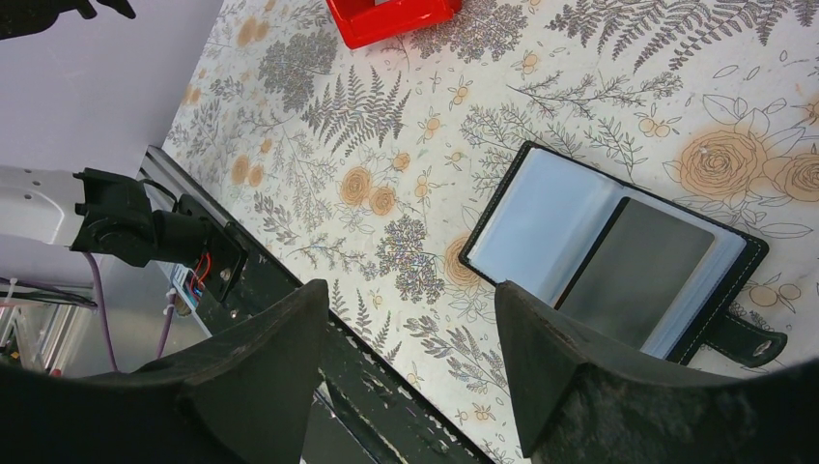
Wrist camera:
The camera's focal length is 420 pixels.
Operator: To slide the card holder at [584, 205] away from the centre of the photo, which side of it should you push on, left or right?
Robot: Left.
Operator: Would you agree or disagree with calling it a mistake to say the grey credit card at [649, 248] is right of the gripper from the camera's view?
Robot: Disagree.
